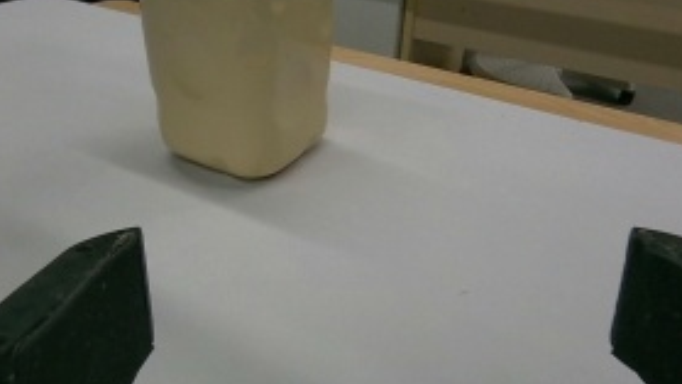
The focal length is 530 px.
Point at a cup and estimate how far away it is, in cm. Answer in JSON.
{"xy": [235, 52], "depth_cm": 25.3}
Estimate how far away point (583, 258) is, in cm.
25.8
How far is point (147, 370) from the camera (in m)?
0.20
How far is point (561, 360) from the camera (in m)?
0.21
